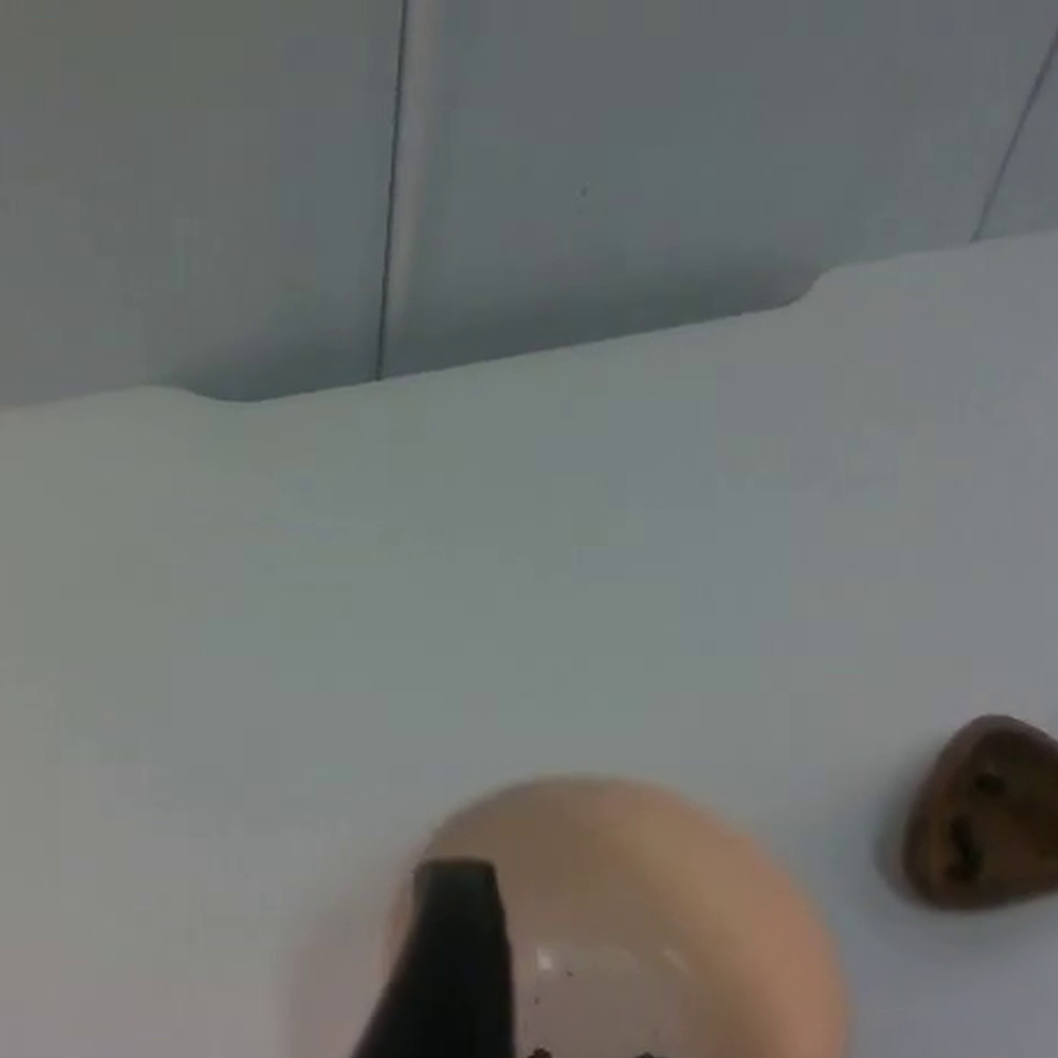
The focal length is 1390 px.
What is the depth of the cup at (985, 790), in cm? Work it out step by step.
Actual size ≈ 7.9 cm
Edges: (985, 717), (985, 906)
Size in the image = 906 − 717 = 189 px
Distance from the camera = focal length × actual size / size in the image = 1390 × 7.9 / 189 = 58.1 cm
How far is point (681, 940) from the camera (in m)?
0.497
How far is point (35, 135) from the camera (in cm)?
60.9
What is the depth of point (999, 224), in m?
0.881
